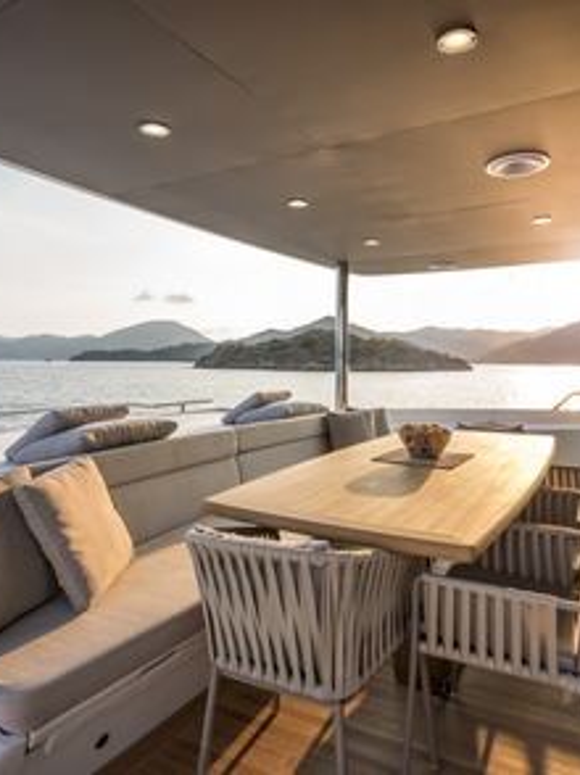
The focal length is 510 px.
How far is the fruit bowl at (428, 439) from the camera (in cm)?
242.6
